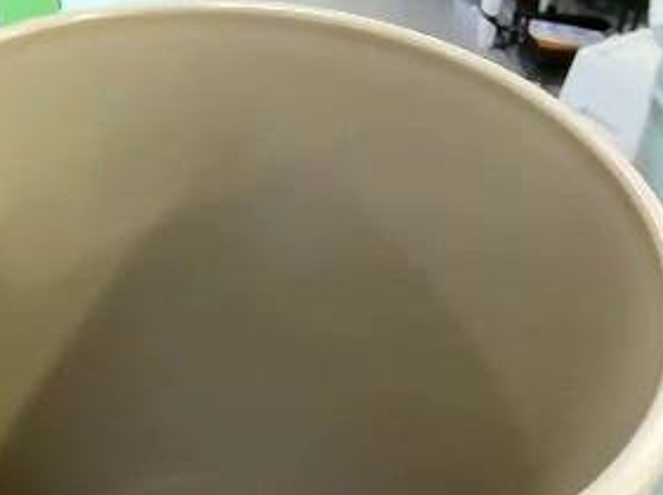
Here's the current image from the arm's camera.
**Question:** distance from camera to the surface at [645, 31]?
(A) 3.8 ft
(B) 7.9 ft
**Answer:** B

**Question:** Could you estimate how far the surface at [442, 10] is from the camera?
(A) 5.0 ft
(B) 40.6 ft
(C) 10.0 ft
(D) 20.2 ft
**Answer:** C

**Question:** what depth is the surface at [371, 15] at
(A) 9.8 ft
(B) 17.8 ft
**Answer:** A

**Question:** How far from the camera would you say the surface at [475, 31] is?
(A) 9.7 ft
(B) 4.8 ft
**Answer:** A

